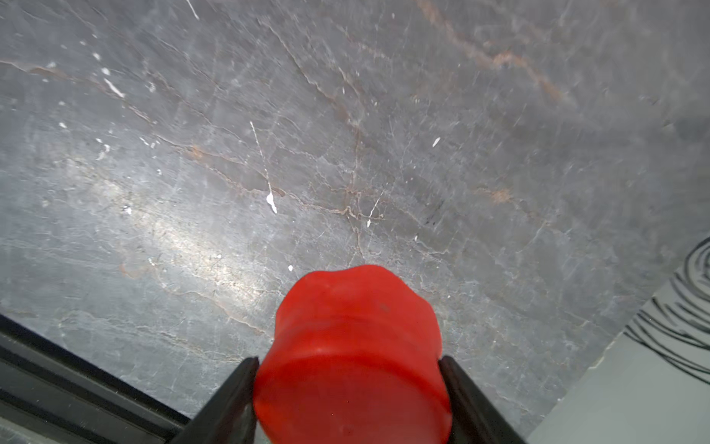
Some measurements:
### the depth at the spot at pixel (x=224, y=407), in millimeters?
~67 mm.

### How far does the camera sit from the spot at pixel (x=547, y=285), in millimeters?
~290 mm.

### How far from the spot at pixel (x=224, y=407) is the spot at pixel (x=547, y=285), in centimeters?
~33.4 cm.

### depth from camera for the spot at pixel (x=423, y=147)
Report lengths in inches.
~9.0 in.

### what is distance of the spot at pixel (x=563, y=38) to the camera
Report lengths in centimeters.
~24.1 cm.

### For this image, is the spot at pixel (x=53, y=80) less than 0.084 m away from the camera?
No.

